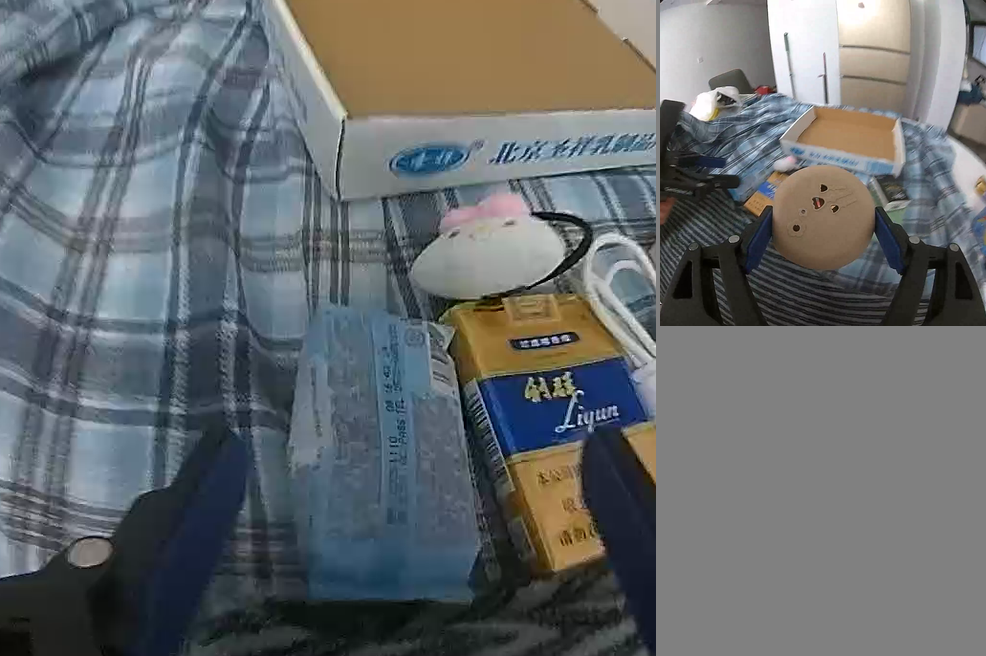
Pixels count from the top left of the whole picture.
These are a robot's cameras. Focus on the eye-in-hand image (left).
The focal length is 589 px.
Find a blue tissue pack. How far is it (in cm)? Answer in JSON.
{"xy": [375, 449], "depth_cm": 13.5}
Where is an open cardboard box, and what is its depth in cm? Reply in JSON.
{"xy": [509, 147], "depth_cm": 22.4}
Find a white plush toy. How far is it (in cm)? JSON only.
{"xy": [492, 247], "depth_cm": 17.2}
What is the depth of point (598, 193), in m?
0.255
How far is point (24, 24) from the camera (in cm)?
23.0
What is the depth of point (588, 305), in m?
0.193
